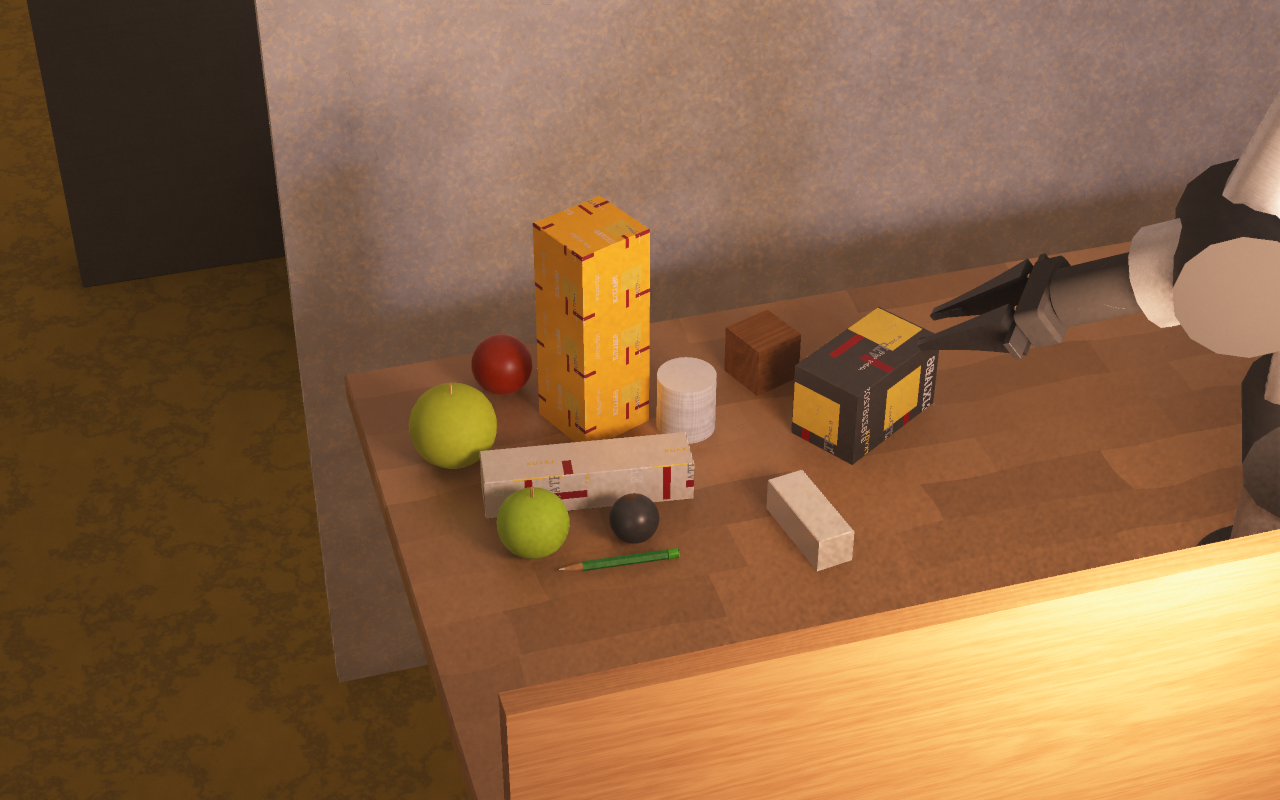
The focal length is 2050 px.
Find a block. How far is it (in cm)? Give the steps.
Position in the image: (762, 352)
Endpoints: (724, 369), (800, 335)
Span in pixels = sqrt((800 - 724)**2 + (369 - 335)**2) = 83 px
Real span ~ 8.2 cm
Distance from the camera = focal length * real span / span in pixels = 2050 * 8.2 / 83 = 202.5 cm
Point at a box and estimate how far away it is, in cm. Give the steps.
Position in the image: (863, 385)
Endpoints: (831, 341), (898, 429)
Span in pixels = sqrt((898 - 831)**2 + (429 - 341)**2) = 111 px
Real span ~ 10.3 cm
Distance from the camera = focal length * real span / span in pixels = 2050 * 10.3 / 111 = 190.2 cm
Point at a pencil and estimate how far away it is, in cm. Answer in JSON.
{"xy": [624, 560], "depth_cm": 172.6}
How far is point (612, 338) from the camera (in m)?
1.801
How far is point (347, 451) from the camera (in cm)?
242.7
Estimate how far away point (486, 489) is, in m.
1.759
